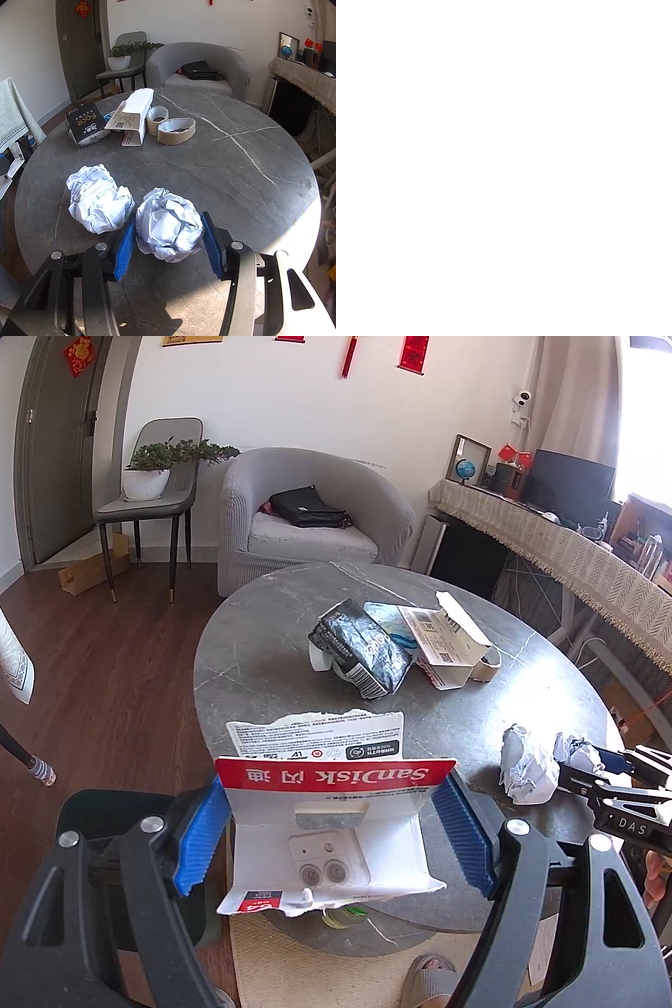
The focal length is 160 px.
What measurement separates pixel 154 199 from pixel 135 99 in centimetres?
14.4

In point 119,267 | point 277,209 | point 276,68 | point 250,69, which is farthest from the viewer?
point 250,69

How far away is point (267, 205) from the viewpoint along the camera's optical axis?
0.137 meters

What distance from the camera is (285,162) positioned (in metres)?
0.181

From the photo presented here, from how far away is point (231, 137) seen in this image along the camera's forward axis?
0.726 feet

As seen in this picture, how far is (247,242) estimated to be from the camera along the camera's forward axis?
0.369 feet

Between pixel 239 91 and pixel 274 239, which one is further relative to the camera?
pixel 239 91

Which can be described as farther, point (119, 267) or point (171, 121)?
point (171, 121)

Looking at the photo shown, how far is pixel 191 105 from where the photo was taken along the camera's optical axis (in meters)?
0.304

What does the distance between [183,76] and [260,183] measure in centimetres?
123.8

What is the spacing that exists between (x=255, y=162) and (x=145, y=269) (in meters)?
0.174

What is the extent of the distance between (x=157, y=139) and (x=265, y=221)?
165 mm

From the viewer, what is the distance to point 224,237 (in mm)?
84

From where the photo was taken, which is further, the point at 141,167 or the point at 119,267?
the point at 141,167

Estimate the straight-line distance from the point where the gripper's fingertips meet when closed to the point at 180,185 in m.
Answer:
0.042

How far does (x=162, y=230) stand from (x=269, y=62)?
177.6 centimetres

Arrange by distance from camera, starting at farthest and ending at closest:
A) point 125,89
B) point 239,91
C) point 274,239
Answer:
point 125,89
point 239,91
point 274,239

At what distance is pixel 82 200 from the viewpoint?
0.107 metres

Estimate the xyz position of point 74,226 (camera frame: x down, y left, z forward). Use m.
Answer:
(0.056, 0.090, 0.126)

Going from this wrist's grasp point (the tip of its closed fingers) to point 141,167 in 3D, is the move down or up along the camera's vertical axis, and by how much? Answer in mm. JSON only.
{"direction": "up", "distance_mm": 42}

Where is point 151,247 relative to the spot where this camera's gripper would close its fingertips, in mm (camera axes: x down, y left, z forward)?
(10, 13, -35)

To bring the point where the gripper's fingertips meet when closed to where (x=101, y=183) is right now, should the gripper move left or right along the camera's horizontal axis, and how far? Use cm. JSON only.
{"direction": "left", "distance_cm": 5.7}

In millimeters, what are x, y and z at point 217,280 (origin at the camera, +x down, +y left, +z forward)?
(84, -37, 93)

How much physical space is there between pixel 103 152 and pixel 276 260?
0.217 metres

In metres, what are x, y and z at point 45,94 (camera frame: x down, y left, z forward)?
(-1.009, 1.638, 1.464)

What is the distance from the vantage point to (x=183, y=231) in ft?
0.311

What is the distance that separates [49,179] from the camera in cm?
17.1
